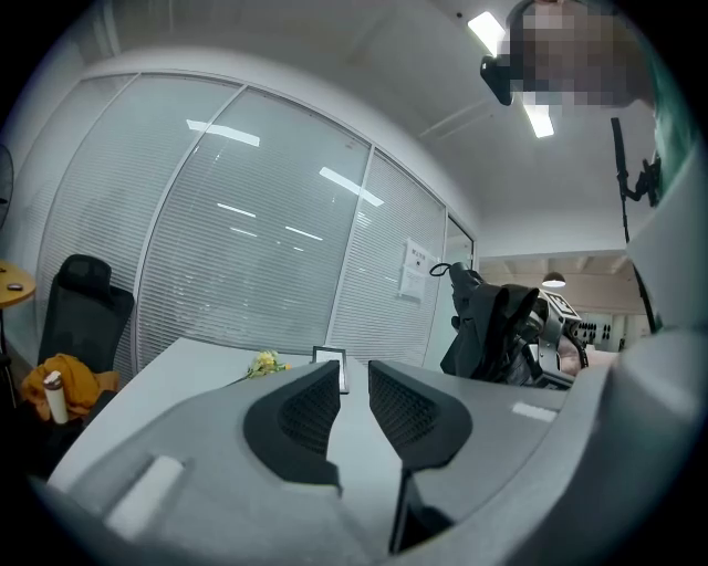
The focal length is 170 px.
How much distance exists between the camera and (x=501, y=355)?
0.12m

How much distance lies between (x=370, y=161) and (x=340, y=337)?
1.35 meters

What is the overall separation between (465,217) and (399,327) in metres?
1.92

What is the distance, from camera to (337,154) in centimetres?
104.0

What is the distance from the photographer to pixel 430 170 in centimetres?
164.3

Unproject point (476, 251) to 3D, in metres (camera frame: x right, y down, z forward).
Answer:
(1.925, -0.454, 2.257)

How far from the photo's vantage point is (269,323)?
84.0cm

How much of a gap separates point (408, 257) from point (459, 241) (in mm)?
1209

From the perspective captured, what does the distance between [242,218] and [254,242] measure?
14.9 centimetres

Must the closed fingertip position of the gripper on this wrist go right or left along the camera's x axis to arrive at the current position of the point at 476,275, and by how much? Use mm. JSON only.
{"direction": "right", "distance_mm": 206}

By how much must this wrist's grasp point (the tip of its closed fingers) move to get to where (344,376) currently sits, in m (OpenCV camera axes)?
(-0.046, 0.364, 0.553)

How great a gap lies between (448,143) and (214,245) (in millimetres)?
2923

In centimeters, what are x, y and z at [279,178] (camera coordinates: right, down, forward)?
(-43.7, -60.2, 84.8)

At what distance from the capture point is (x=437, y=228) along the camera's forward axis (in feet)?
5.40

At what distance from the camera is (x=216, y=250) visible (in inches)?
27.53

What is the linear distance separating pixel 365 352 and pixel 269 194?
1212mm

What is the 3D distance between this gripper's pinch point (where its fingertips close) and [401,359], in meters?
1.47

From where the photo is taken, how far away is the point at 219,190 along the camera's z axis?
685mm

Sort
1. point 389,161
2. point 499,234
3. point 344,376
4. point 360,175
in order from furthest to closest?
point 499,234 > point 389,161 > point 360,175 > point 344,376

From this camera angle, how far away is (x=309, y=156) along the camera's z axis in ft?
3.07

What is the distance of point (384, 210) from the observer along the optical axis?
125.0cm

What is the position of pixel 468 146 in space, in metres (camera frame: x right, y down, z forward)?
(1.597, -1.866, 1.666)

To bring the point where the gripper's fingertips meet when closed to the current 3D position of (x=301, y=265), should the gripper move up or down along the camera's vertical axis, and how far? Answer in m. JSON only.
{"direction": "up", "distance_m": 0.137}

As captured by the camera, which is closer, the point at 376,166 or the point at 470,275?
the point at 470,275

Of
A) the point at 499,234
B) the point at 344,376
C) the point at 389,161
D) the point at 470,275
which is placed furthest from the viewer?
the point at 499,234

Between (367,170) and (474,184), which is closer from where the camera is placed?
(367,170)

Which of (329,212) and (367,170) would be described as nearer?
(329,212)
